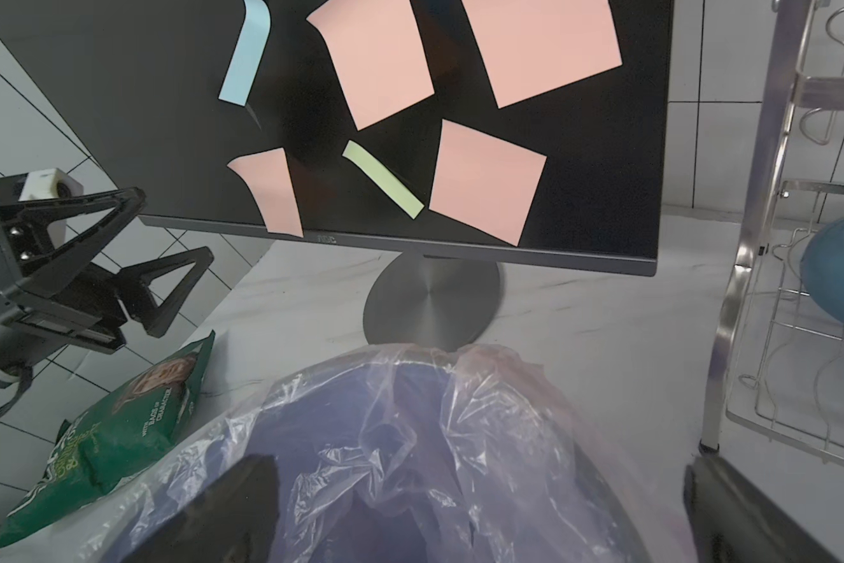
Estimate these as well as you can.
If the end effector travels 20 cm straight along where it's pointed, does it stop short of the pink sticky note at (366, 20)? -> yes
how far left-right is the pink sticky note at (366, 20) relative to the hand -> left: 7.9 cm
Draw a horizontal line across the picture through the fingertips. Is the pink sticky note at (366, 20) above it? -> yes
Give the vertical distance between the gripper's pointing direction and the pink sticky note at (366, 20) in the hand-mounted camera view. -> up: 8.0 cm
